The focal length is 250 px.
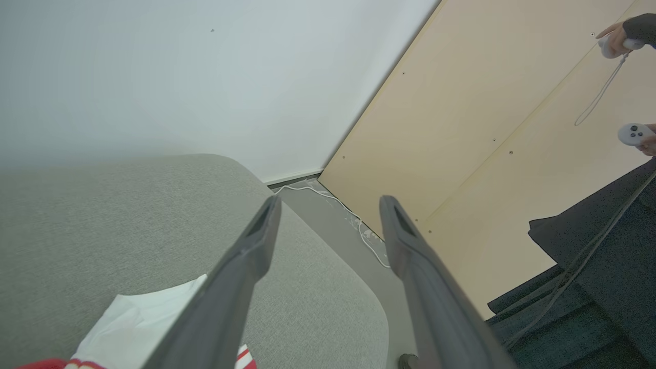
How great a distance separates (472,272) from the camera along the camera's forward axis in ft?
3.724

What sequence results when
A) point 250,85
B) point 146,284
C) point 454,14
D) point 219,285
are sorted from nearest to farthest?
point 219,285, point 146,284, point 250,85, point 454,14

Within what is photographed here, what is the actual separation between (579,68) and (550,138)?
0.818 feet

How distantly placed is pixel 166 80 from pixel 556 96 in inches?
47.24

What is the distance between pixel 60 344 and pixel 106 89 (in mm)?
356

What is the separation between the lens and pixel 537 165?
934 millimetres

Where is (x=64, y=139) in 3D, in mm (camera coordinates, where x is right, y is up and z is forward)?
(-409, 57, 372)

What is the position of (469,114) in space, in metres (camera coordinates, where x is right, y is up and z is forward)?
(0.592, 0.255, 1.018)

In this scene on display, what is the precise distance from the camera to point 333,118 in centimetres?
106.0

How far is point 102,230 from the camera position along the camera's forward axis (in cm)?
27.4

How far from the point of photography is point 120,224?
0.954 ft

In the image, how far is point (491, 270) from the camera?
1.092 metres

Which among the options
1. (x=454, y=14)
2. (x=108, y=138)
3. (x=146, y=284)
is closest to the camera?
(x=146, y=284)

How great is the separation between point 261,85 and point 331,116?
0.447 m

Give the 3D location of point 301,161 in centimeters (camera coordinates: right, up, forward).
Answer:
(-11.0, 6.5, 111.5)

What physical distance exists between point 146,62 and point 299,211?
839mm

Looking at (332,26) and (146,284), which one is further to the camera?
(332,26)

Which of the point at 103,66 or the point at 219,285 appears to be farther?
the point at 103,66

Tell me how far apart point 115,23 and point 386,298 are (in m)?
1.112

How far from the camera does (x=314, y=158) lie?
1202 mm

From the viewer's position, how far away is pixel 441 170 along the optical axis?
1.119m

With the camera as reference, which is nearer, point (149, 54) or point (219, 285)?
point (219, 285)

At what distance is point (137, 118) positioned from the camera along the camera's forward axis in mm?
443
